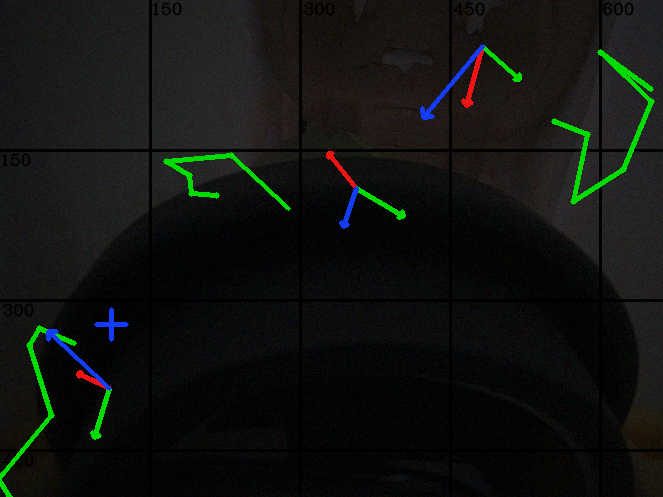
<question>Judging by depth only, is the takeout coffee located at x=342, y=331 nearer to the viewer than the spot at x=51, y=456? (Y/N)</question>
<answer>Y</answer>
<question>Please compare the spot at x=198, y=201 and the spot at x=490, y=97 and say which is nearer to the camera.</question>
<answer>the spot at x=198, y=201</answer>
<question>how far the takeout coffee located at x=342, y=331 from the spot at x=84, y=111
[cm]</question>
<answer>about 20.8 centimeters</answer>
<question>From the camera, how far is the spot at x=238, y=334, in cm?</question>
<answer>about 4.6 centimeters</answer>
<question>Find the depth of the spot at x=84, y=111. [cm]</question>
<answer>about 19.4 centimeters</answer>
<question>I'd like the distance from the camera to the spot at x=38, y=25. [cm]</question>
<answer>about 18.2 centimeters</answer>
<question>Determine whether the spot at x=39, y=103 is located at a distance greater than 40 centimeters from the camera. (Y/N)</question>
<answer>N</answer>
